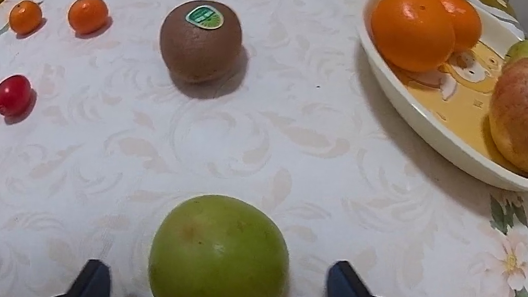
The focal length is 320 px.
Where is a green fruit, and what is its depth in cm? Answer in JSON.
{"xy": [216, 257], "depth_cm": 9.7}
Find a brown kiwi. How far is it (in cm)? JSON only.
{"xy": [196, 54], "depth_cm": 16.9}
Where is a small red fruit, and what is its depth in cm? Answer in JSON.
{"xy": [13, 94], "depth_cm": 18.9}
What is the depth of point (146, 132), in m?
0.182
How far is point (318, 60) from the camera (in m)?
0.201
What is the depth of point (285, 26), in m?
0.222
